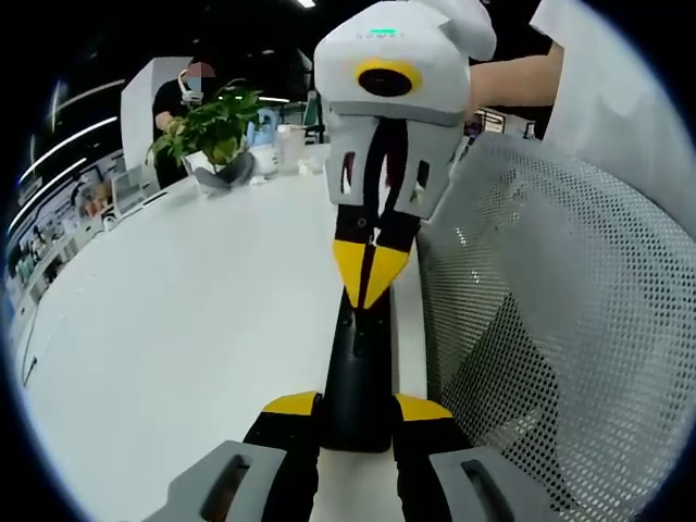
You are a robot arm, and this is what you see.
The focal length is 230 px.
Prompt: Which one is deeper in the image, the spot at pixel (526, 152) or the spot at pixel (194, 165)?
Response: the spot at pixel (194, 165)

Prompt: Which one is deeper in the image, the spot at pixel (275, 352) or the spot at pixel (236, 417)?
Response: the spot at pixel (275, 352)

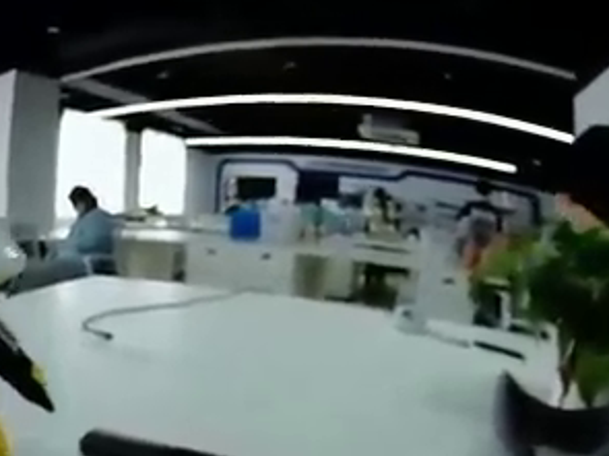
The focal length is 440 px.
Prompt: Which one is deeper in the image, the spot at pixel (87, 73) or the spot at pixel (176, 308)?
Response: the spot at pixel (87, 73)

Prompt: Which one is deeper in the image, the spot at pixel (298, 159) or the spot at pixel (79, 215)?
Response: the spot at pixel (298, 159)

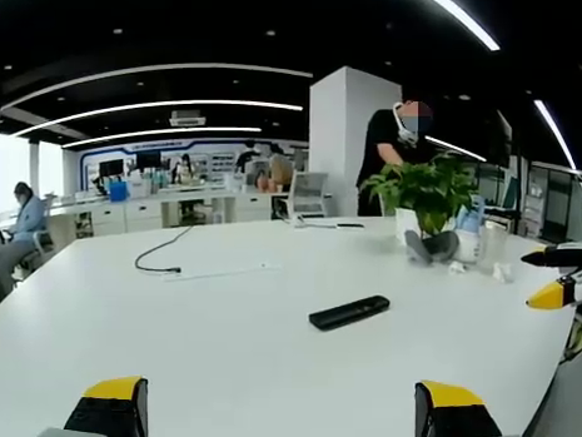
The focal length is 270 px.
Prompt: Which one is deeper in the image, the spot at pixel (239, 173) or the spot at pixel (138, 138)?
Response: the spot at pixel (138, 138)

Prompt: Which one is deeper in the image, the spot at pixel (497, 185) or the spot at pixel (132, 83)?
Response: the spot at pixel (497, 185)

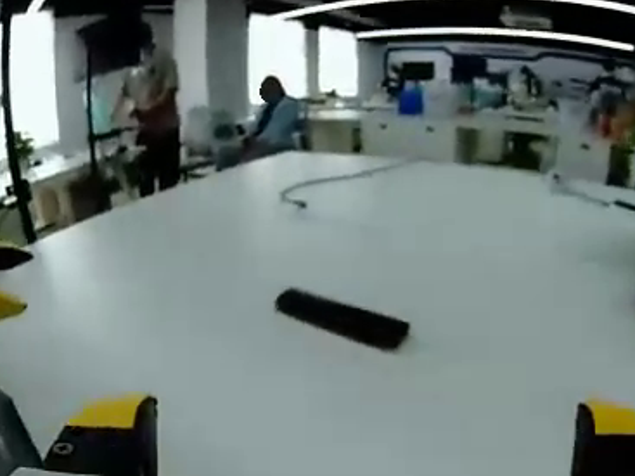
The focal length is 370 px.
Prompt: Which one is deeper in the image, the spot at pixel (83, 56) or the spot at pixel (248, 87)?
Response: the spot at pixel (248, 87)

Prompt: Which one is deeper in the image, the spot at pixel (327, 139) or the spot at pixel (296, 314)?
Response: the spot at pixel (327, 139)

